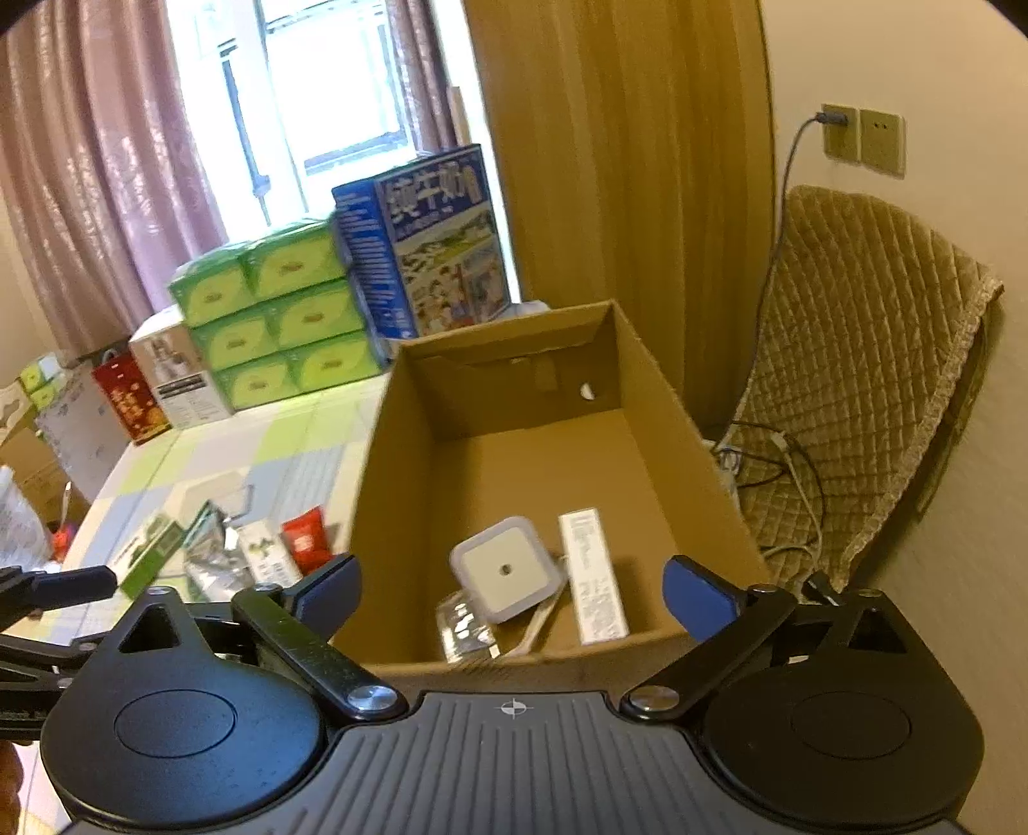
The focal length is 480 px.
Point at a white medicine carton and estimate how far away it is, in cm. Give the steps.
Pixel: (595, 574)
Edge pixels: (569, 581), (614, 571)
Span in the image = sqrt((614 - 569)**2 + (581 - 571)**2) = 46 px
Physical span ~ 2.8 cm
Depth = focal length * physical span / span in the image = 480 * 2.8 / 46 = 29.2 cm
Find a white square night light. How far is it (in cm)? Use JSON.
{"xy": [505, 569], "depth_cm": 33.8}
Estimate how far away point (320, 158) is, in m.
2.510
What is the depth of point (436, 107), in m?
1.157
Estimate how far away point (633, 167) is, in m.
0.657
